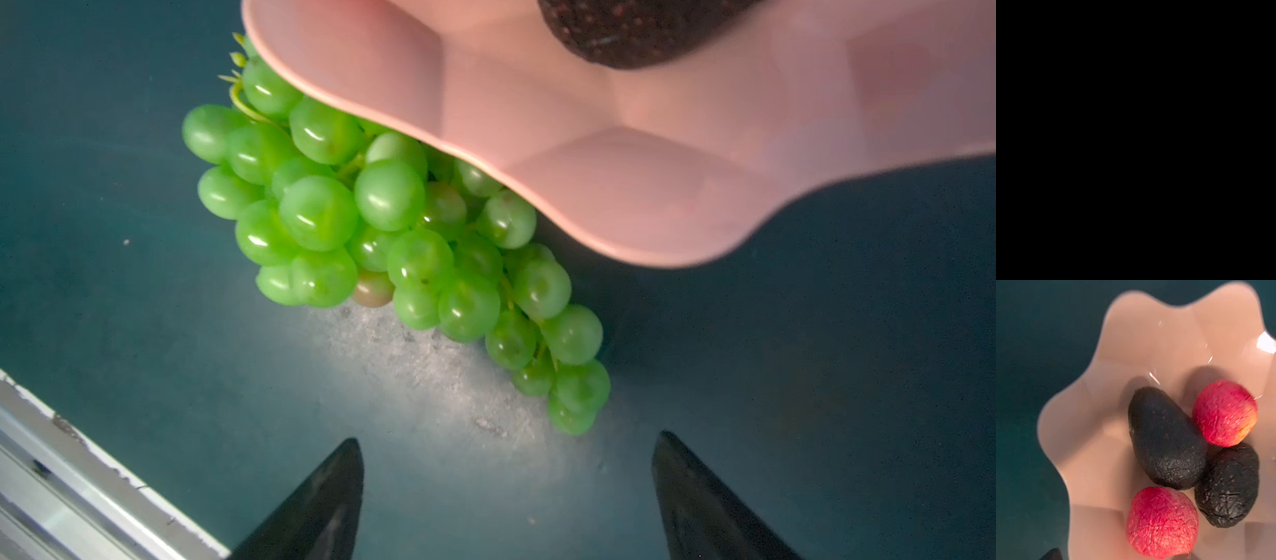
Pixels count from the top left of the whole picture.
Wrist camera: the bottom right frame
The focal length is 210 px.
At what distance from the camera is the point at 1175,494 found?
16.5cm

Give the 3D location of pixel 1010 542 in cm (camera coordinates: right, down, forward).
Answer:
(-11.0, 10.4, 21.2)

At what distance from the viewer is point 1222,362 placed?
0.203m

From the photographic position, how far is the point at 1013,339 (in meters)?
0.215

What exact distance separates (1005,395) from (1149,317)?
14.3 centimetres

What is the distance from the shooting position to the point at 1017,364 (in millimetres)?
215

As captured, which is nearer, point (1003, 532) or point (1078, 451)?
point (1078, 451)

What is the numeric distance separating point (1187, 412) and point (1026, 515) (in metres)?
0.175

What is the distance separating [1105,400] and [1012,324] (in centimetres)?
11.0

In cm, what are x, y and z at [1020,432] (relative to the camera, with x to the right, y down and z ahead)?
(-10.1, 1.1, 21.4)

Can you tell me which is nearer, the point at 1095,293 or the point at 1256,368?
the point at 1256,368

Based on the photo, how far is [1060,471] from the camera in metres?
0.161

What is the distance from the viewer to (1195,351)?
0.646 feet

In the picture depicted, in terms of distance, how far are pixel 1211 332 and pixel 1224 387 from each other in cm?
4.9

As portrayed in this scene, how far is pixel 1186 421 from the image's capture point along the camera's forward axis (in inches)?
6.77

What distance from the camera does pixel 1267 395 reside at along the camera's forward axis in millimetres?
201
